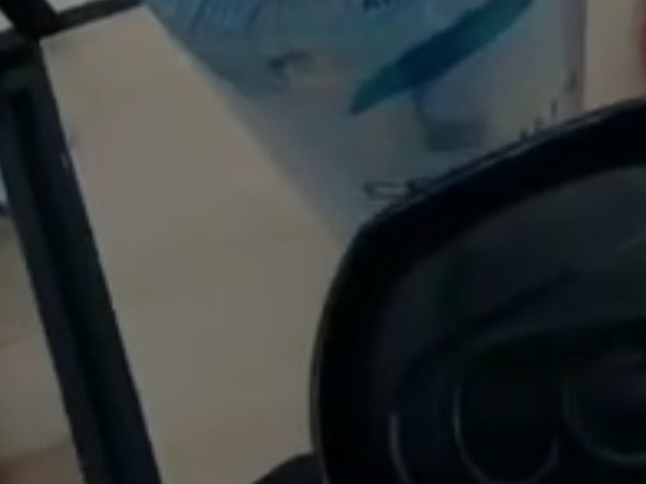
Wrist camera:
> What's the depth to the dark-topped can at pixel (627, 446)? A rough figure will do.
Approximately 9 cm
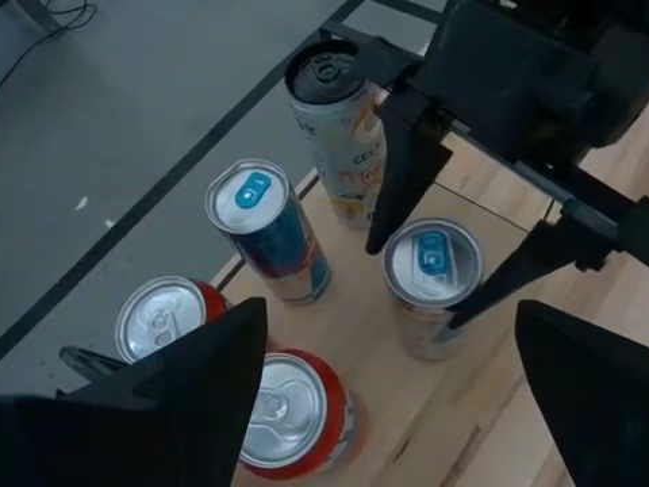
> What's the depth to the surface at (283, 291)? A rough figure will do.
Approximately 34 cm
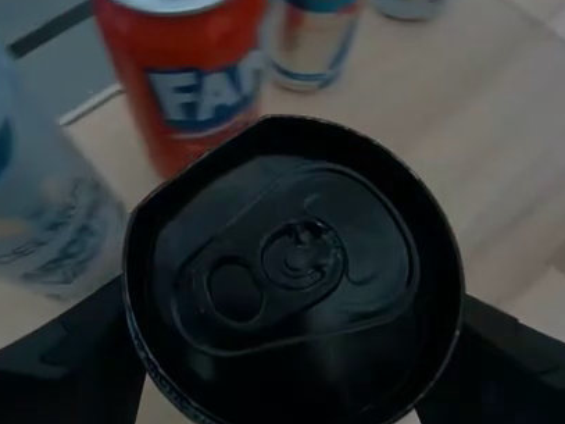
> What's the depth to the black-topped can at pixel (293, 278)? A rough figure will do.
Approximately 7 cm
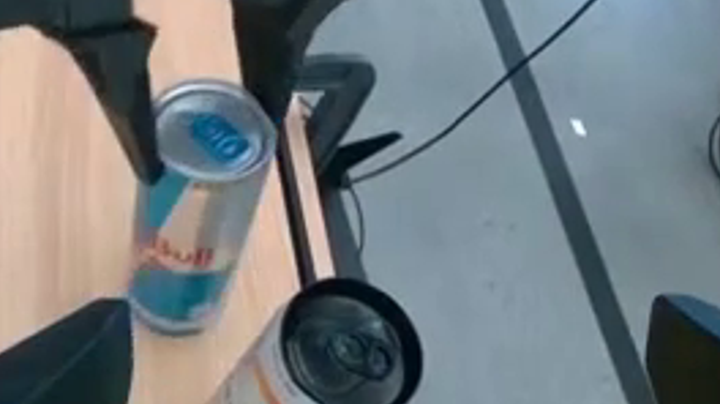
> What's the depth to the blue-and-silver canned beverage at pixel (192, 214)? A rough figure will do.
Approximately 35 cm
